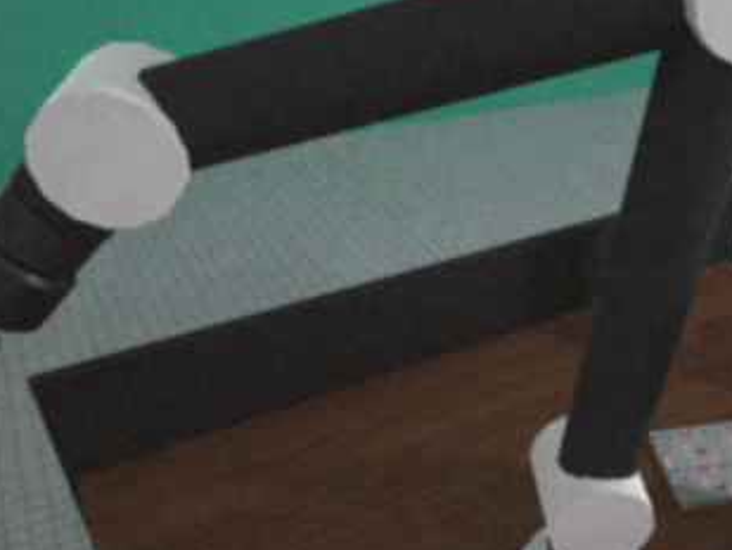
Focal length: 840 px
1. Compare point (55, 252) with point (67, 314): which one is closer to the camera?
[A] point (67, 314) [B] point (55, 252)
[B] point (55, 252)
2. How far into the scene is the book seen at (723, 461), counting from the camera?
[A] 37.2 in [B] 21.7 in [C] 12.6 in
[A] 37.2 in
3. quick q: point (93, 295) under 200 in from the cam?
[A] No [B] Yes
[B] Yes
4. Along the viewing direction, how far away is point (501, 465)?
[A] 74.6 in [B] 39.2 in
[B] 39.2 in
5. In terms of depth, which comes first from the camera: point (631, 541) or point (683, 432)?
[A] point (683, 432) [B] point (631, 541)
[B] point (631, 541)
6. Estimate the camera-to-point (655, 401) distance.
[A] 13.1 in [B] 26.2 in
[B] 26.2 in
